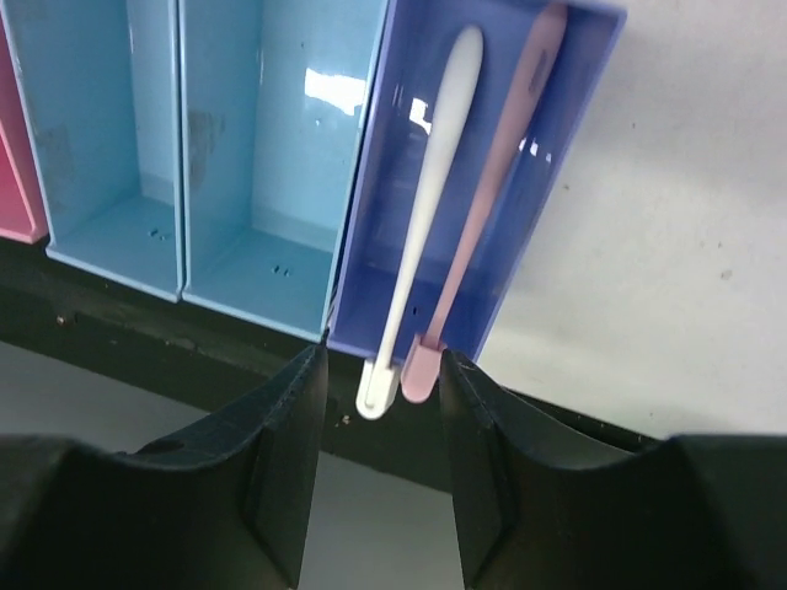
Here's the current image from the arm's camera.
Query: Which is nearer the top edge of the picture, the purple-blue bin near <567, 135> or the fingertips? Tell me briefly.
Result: The purple-blue bin near <567, 135> is nearer the top of the picture than the fingertips.
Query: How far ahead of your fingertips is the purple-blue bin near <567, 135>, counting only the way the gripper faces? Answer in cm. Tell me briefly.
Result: About 7.1 cm along the axis.
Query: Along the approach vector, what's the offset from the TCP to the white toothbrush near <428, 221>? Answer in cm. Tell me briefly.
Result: 8.8 cm from the fingertips.
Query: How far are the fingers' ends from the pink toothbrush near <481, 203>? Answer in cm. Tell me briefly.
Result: 10.0 cm in a straight line.
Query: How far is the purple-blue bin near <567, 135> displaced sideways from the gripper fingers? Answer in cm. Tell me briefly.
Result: Estimate: 6.6 cm right.
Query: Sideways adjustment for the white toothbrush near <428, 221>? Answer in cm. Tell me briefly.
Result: Approximately 2.0 cm right.
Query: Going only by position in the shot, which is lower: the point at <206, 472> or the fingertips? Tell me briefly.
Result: In the shot, the point at <206, 472> appears lower than the fingertips.
